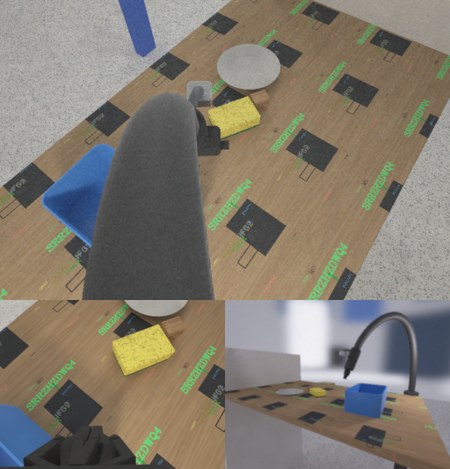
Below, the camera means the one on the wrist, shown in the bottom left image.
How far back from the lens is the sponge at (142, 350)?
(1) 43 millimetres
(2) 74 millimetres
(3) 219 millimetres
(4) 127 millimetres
(3)
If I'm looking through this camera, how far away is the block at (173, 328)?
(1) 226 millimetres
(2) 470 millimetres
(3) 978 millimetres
(1)
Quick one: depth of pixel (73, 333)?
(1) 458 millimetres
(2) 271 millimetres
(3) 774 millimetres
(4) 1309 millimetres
(2)
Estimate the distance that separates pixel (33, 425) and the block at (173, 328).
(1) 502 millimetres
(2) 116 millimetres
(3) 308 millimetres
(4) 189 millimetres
(3)
